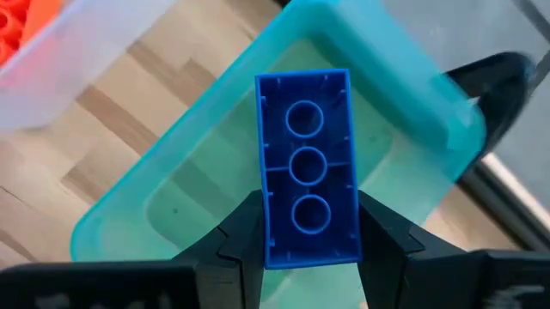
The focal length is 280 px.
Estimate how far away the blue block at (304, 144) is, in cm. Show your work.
Real size ≈ 6.3 cm
Edge pixels: (300, 72), (313, 266)
Apparent size = sqrt((313 - 300)^2 + (266 - 72)^2) = 194 px
Depth = focal length * real size / apparent size = 280 * 6.3 / 194 = 9.1 cm
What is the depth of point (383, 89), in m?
0.19
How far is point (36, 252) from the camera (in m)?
0.17
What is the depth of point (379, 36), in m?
0.16
